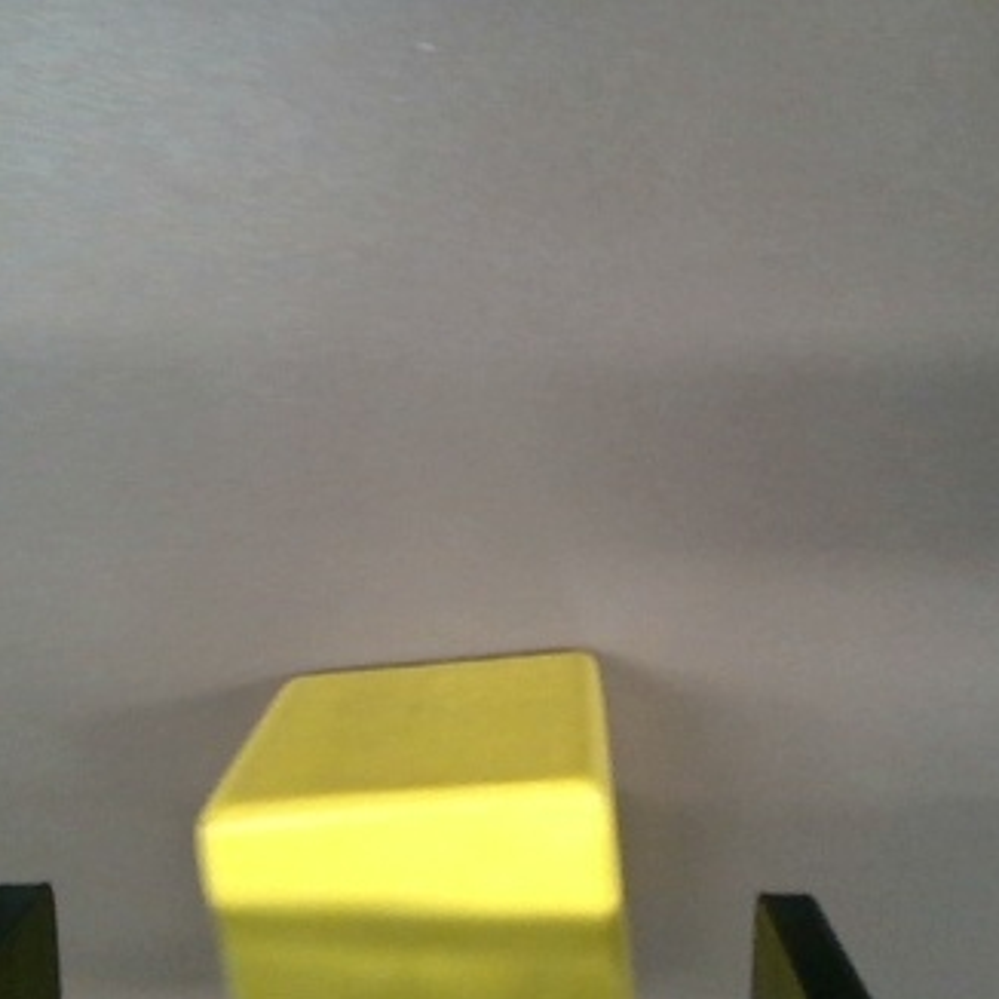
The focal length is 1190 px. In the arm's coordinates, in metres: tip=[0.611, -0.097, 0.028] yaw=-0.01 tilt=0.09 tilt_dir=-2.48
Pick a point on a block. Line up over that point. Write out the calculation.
Block: pixel (427, 948)
Spot straight below the gripper: (416, 923)
Error right in the image ≈ 0.004 m
Error up in the image ≈ 0.008 m (measured in the arm's xy plane; from this camera angle, the point appears below the landing spot)
Image right, in the arm's axes = (cos(yaw), sin(yaw)) = (cos(-0.01), sin(-0.01)) = (1.000, -0.010)
Image up, in the arm's axes = (-sin(yaw), cos(yaw)) = (0.010, 1.000)
Move = error right × image right + error up × image up = 0.004 × (1.000, -0.010) + 0.008 × (0.010, 1.000) = (0.004, 0.008) m
Goal = tip + move = (0.611, -0.097) + (0.004, 0.008) = (0.615, -0.089) m
Distance to move = √(0.004² + 0.008²) = 0.009 m
Lined up to begin with (within 0.02 m)? 0.009 < 0.02, so yes
